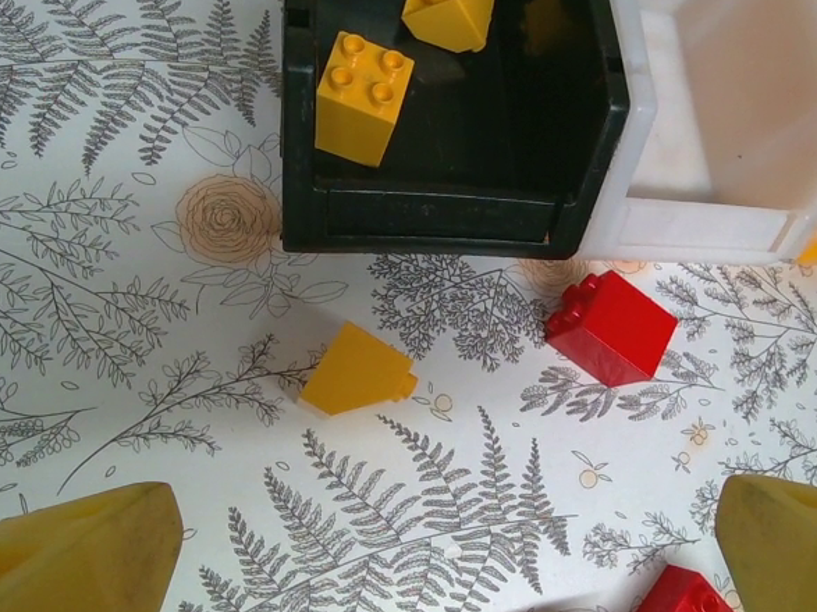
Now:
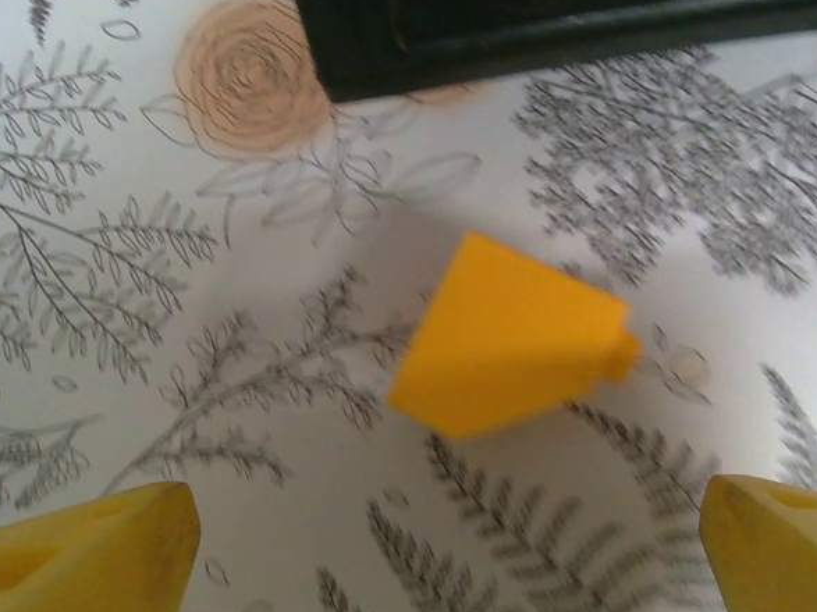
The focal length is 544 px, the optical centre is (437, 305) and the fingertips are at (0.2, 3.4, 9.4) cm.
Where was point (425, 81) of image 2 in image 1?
[330, 249]
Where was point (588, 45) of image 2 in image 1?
[408, 247]
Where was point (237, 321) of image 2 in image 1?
[197, 357]
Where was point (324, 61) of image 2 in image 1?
[286, 234]
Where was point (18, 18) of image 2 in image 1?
[74, 158]
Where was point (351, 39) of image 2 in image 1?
[303, 229]
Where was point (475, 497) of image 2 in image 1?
[328, 466]
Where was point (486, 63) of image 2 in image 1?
[362, 247]
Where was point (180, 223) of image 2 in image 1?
[167, 295]
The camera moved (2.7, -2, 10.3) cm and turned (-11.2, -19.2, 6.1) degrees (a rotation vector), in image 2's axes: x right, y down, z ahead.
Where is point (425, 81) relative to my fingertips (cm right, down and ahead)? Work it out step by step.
Same point in image 1: (330, 249)
Lens distortion: small
Corrected for the turn = (330, 249) rotated by (11.2, 19.2, -6.1) degrees = (502, 141)
Disparity in x = 502 - 425 = 77 px
Pixels from centre = 502 - 437 = 65 px
Depth = (focal length · move right - pixels from centre · move ahead) / disparity = (544 · 2.7 - 65 · 10.3) / 77 = (1468.8 - 669.5) / 77 = 799.3 / 77 = 10.4 cm
Right of the camera = (x - centre x) · depth / focal length = (425 - 437) · 10.4 / 544 = -0.2 cm
Down from the camera = (y - centre y) · depth / focal length = (81 - 305) · 10.4 / 544 = -4.3 cm
From the fingertips = (right, down, depth) - fingertips = (-0.2, -4.3, 10.4) - (0.2, 3.4, 9.4) = (-0.4, -7.7, 1.0) cm
Is that point where the fingertips would close? no
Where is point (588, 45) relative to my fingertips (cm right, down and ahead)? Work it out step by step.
Same point in image 1: (408, 247)
Lens distortion: too large to triangulate
Depth by eye ≈ 9.2 cm
Right of the camera = (x - centre x) · depth / focal length = (588 - 437) · 9.2 / 544 = 2.6 cm
Down from the camera = (y - centre y) · depth / focal length = (45 - 305) · 9.2 / 544 = -4.4 cm
From the fingertips = (right, down, depth) - fingertips = (2.6, -4.4, 9.2) - (0.2, 3.4, 9.4) = (2.4, -7.8, -0.2) cm
Is that point where the fingertips would close? no
